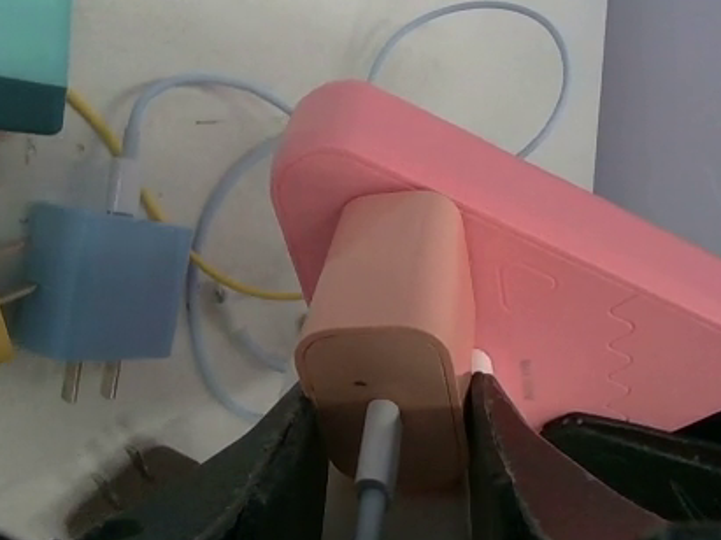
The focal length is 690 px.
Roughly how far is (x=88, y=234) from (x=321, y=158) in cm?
8.5

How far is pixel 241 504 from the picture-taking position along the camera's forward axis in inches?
3.31

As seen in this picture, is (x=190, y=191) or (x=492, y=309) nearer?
(x=492, y=309)

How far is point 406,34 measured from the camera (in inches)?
12.95

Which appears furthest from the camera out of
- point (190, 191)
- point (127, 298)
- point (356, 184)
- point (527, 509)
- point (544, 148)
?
point (544, 148)

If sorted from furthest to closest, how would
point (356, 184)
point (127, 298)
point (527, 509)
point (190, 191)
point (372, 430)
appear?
point (190, 191) > point (127, 298) > point (356, 184) > point (372, 430) > point (527, 509)

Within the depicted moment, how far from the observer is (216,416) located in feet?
0.90

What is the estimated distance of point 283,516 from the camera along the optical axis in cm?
10.2

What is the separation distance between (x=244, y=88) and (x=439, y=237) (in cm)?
15.2

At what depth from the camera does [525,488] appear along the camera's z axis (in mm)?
84

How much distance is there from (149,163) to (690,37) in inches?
19.15

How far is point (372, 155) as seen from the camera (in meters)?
0.14

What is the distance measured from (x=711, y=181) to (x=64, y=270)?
0.53 m

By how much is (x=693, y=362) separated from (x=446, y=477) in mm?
73

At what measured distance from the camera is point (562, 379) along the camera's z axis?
0.17m

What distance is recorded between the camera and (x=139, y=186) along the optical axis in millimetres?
233

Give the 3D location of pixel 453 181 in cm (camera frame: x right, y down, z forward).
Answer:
(2.0, -1.9, 14.6)

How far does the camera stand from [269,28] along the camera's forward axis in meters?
0.26

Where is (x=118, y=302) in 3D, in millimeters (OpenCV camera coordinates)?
(-69, 9, 204)

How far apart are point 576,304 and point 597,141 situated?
1.633ft

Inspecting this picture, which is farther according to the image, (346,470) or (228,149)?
(228,149)

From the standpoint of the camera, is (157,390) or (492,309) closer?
(492,309)

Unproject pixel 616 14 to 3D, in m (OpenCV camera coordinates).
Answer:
(0.223, -0.223, 0.572)
